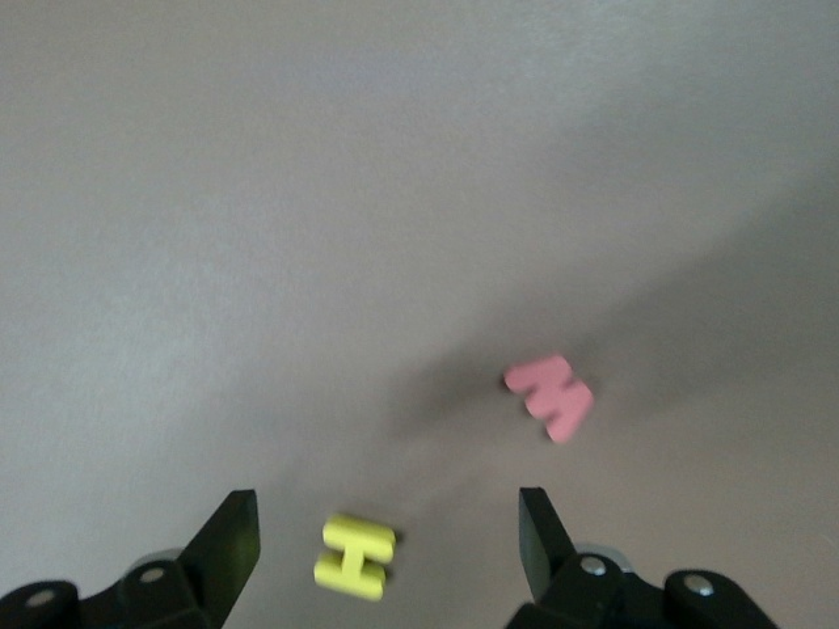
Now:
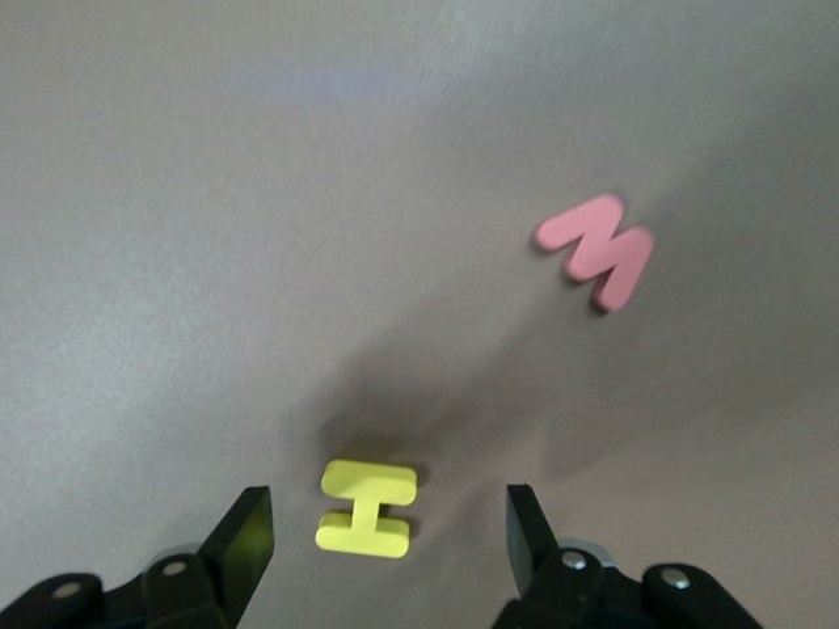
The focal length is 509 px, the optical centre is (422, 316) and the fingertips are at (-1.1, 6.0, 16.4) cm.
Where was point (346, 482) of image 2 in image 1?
[341, 534]
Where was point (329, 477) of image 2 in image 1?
[329, 527]
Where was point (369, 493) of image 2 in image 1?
[356, 543]
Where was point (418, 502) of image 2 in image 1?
[395, 555]
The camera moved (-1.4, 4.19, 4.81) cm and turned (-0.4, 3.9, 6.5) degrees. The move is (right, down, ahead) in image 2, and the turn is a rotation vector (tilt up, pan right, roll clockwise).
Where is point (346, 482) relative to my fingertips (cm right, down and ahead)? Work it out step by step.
In image 1: (341, 534)
Lens distortion: small
With the camera's turn undone = (341, 534) rotated by (0.4, -3.9, -6.5) degrees = (331, 542)
Parallax in y = 542 - 482 = 60 px
Pixels from centre = 542 - 316 = 226 px
Depth = (focal length * move down - pixels from centre * move ahead) / parallax = (509 * 4.19 - 226 * 4.81) / 60 = (2132.71 - 1087.06) / 60 = 1045.65 / 60 = 17.4 cm
Right of the camera = (x - centre x) * depth / focal length = (346 - 422) * 17.4 / 509 = -2.6 cm
Down from the camera = (y - centre y) * depth / focal length = (482 - 316) * 17.4 / 509 = 5.7 cm
Offset = (right, down, depth) - fingertips = (-2.6, 5.7, 17.4) - (-1.1, 6.0, 16.4) = (-1.5, -0.3, 1.0) cm
Between the fingers? maybe
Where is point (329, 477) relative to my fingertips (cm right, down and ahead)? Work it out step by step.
In image 1: (329, 527)
Lens distortion: small
With the camera's turn undone = (329, 527) rotated by (0.4, -3.9, -6.5) degrees = (318, 537)
Parallax in y = 537 - 477 = 60 px
Pixels from centre = 537 - 316 = 221 px
Depth = (focal length * move down - pixels from centre * move ahead) / parallax = (509 * 4.19 - 221 * 4.81) / 60 = (2132.71 - 1063.01) / 60 = 1069.7 / 60 = 17.8 cm
Right of the camera = (x - centre x) * depth / focal length = (329 - 422) * 17.8 / 509 = -3.3 cm
Down from the camera = (y - centre y) * depth / focal length = (477 - 316) * 17.8 / 509 = 5.6 cm
Offset = (right, down, depth) - fingertips = (-3.3, 5.6, 17.8) - (-1.1, 6.0, 16.4) = (-2.2, -0.4, 1.4) cm
Between the fingers? maybe
